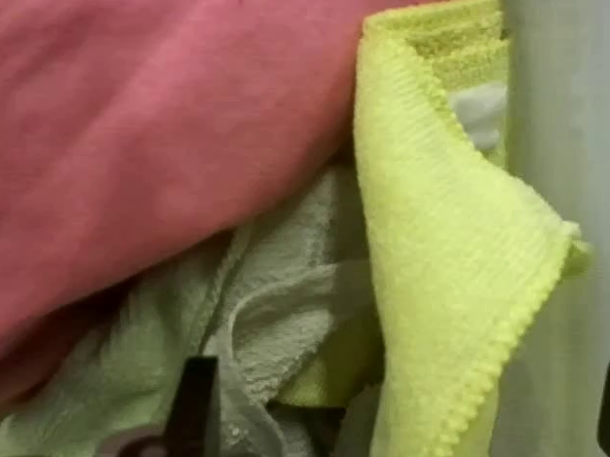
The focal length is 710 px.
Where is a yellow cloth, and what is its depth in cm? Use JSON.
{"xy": [473, 243], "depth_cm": 14.6}
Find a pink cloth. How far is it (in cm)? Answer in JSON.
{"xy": [22, 103], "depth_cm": 14.7}
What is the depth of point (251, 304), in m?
0.189
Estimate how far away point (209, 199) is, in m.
0.160
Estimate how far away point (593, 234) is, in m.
0.167
